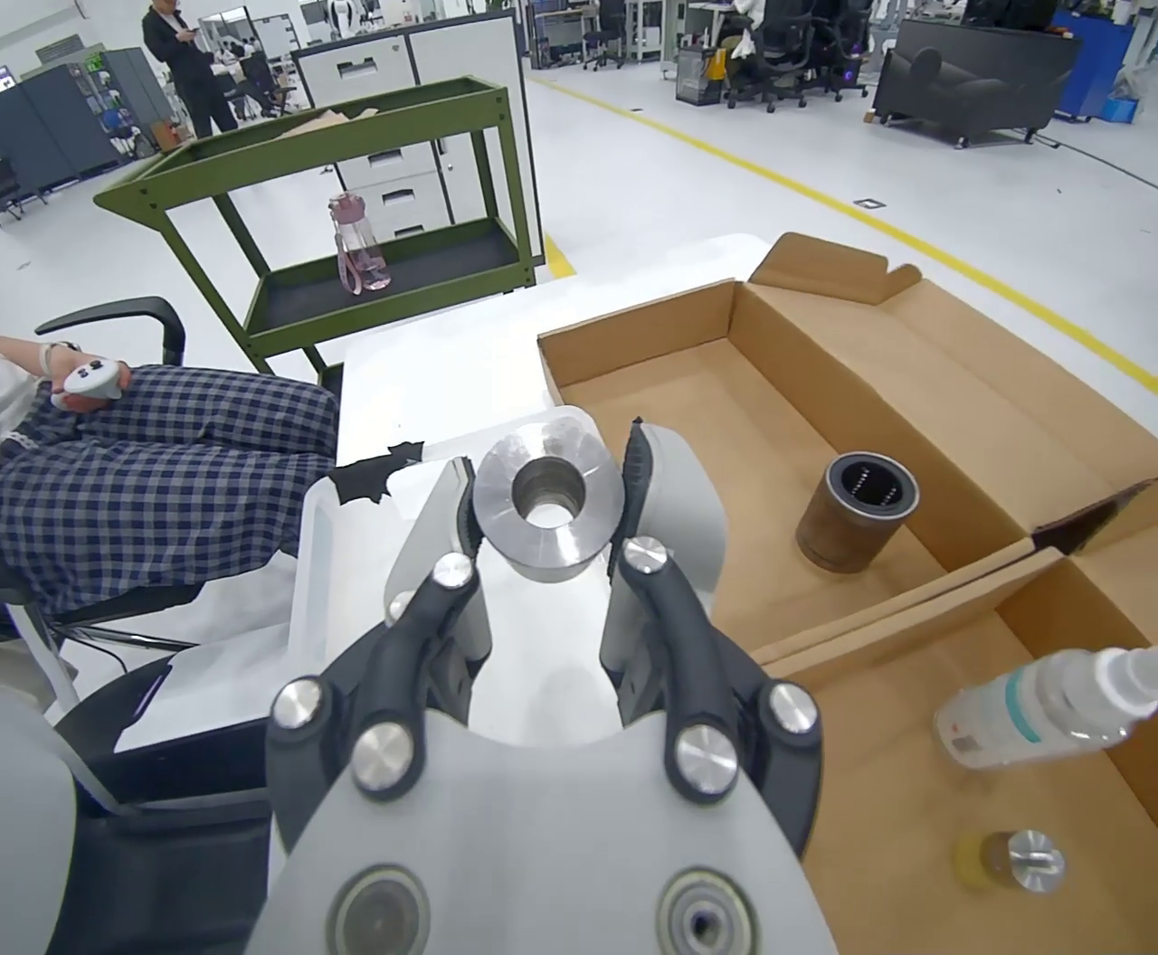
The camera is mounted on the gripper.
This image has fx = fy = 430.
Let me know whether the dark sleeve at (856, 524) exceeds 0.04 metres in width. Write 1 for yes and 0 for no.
1
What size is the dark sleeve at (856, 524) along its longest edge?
0.085 metres.
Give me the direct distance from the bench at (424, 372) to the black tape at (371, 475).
0.251 metres.
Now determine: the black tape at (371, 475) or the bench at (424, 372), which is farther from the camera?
The bench.
